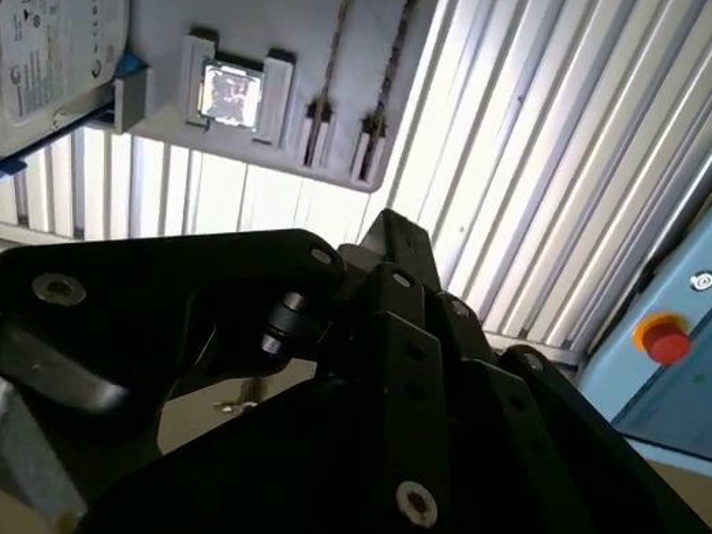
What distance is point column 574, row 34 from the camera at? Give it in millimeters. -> around 320 mm
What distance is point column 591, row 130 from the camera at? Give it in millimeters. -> around 351 mm
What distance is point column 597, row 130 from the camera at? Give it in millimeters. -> around 351 mm
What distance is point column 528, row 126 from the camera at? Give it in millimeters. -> around 352 mm
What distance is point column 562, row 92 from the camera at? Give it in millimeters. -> around 338 mm
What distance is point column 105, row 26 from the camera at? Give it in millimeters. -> around 290 mm
